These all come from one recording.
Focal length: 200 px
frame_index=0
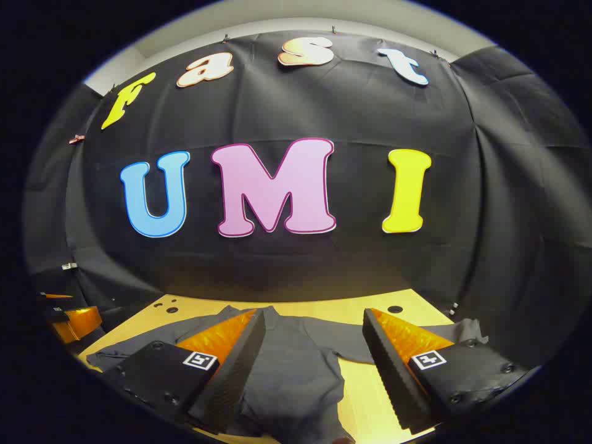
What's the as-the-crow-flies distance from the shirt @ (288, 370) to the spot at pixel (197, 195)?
about 57.6 centimeters
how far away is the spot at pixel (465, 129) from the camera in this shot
about 49.9 centimeters
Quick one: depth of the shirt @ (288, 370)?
about 30.8 centimeters
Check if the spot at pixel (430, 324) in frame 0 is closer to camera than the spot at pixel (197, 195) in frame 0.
yes
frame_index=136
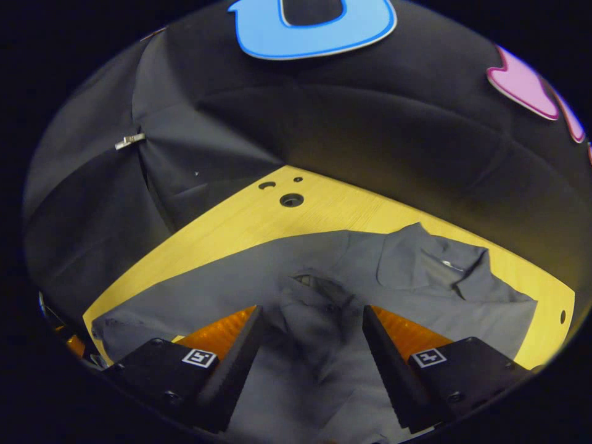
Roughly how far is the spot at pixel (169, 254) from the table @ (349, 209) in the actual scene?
about 39.8 centimeters
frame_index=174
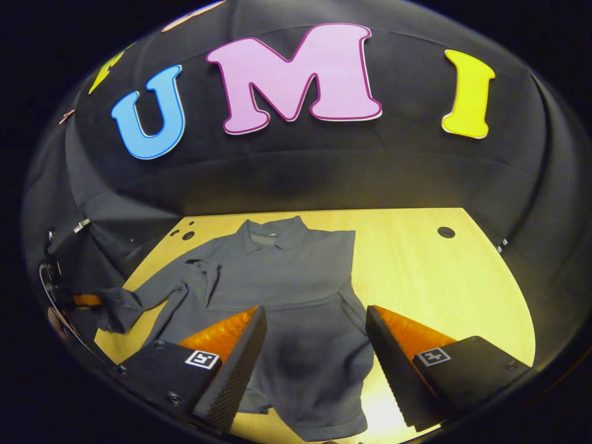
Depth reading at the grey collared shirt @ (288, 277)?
about 41.8 centimeters
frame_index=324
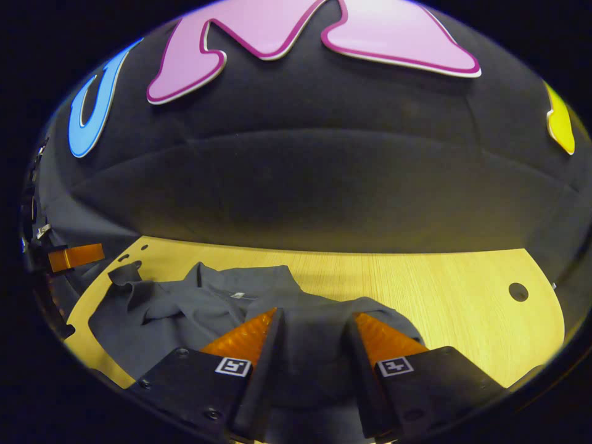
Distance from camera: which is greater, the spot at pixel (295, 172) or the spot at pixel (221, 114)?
the spot at pixel (295, 172)
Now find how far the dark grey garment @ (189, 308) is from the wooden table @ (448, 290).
about 40.9 centimeters
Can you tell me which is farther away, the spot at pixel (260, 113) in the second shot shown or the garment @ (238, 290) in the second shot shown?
the spot at pixel (260, 113) in the second shot shown
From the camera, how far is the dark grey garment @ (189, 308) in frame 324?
about 25.0 centimeters
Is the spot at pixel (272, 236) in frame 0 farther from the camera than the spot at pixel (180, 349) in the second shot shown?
yes
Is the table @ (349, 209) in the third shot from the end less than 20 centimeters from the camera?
no
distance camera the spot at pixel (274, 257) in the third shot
about 49.2 centimeters
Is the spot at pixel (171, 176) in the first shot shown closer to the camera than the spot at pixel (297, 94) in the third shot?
no
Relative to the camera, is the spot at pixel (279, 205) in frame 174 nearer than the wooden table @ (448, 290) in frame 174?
no
